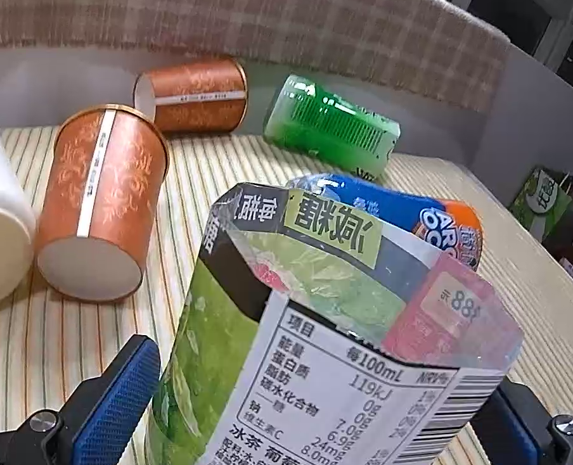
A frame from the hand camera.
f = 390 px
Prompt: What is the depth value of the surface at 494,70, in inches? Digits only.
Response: 18.2

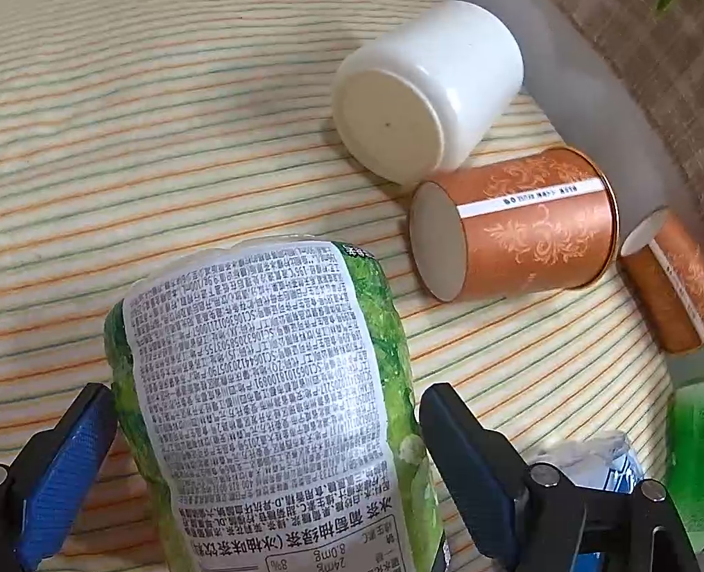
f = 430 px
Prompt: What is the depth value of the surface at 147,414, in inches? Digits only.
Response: 3.2

